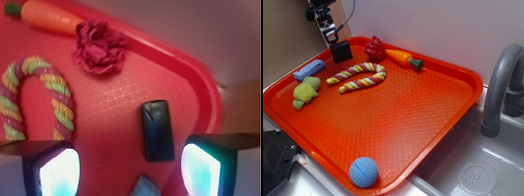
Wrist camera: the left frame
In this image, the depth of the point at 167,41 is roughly 5.2 inches.
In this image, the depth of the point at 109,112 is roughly 5.7 inches.
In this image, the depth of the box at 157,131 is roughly 4.0 inches.
